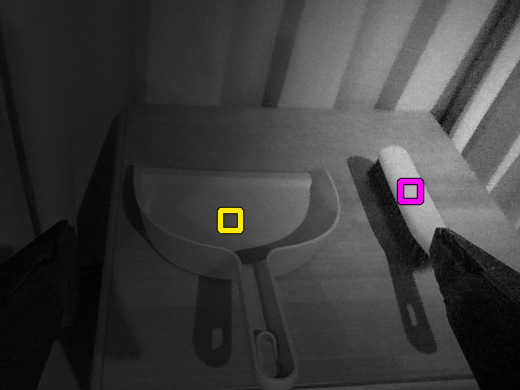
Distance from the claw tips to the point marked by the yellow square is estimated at 16in.
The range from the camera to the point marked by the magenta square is 19in.
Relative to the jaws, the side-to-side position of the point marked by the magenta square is 8in to the right.
